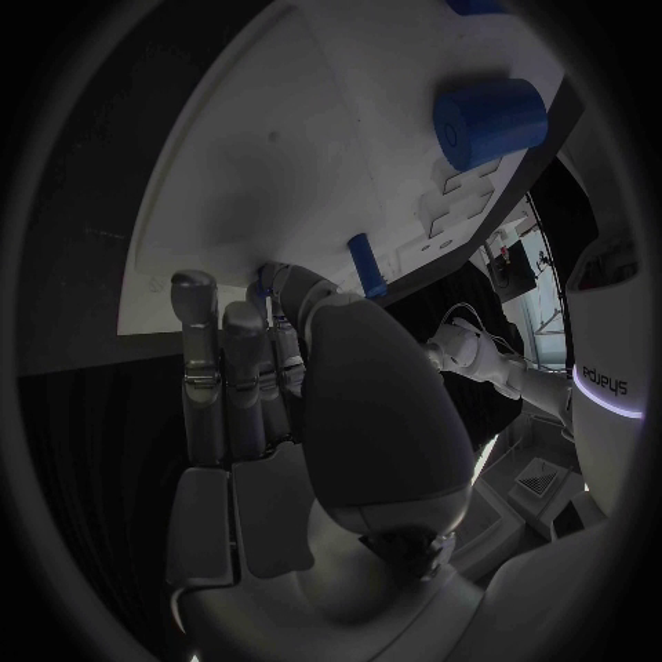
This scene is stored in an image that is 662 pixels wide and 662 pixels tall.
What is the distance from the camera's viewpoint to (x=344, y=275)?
0.697ft

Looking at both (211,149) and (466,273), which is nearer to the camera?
(211,149)

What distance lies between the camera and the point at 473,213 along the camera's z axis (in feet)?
0.429

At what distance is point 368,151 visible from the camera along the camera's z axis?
0.246 feet

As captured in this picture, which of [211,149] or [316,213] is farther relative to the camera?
[316,213]

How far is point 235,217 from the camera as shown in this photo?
0.222ft

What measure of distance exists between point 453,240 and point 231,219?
0.304m

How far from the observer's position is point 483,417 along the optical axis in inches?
41.61

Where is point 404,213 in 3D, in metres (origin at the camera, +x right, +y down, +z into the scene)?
(0.068, -0.081, 0.140)

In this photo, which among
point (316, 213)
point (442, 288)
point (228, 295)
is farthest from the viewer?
point (442, 288)

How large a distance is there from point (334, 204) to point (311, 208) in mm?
13

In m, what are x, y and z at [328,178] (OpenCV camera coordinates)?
(0.001, -0.053, 0.072)

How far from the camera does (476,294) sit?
1.224 m

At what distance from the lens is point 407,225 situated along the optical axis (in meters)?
0.161

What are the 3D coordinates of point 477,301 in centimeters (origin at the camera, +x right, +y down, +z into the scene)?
(123.9, -19.0, 121.6)

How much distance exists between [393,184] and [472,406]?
1.499m

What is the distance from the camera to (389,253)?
8.13 inches

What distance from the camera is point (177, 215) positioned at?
0.165 ft

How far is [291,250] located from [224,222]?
0.051m

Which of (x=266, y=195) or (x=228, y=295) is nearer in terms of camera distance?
(x=266, y=195)

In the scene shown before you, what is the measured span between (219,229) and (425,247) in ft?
0.796

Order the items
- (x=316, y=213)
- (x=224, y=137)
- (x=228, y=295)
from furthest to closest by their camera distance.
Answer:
(x=228, y=295), (x=316, y=213), (x=224, y=137)

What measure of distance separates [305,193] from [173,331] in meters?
0.180
